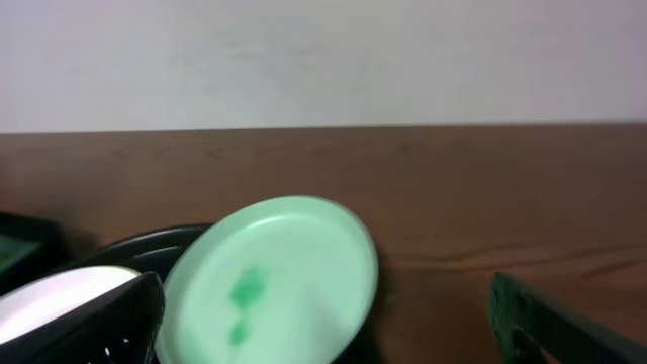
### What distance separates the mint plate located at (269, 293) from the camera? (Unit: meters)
0.272 m

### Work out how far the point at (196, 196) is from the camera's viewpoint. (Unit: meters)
0.460 m

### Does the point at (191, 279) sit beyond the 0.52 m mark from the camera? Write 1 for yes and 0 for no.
0

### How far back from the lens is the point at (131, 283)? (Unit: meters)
0.084 m

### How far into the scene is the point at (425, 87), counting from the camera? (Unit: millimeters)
526 mm

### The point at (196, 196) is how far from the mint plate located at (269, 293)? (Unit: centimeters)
24.0 cm

